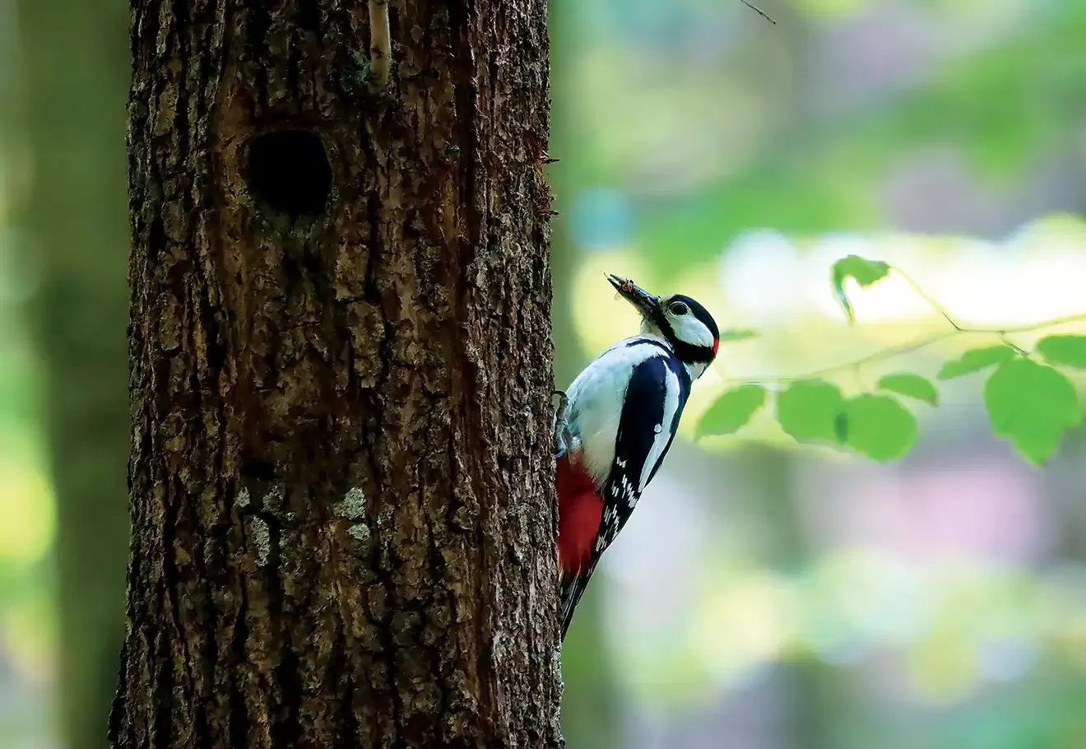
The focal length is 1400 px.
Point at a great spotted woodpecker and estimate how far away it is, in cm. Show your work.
Pixel: (624, 429)
Endpoints: (562, 634), (675, 295)
Size in pixels = sqrt((675 - 562)**2 + (634 - 295)**2) = 357 px
Real size ~ 21.5 cm
Depth = focal length * real size / size in pixels = 1400 * 21.5 / 357 = 84.3 cm
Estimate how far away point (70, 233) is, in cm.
68.4
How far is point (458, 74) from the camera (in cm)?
56.4
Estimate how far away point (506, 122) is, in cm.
57.4
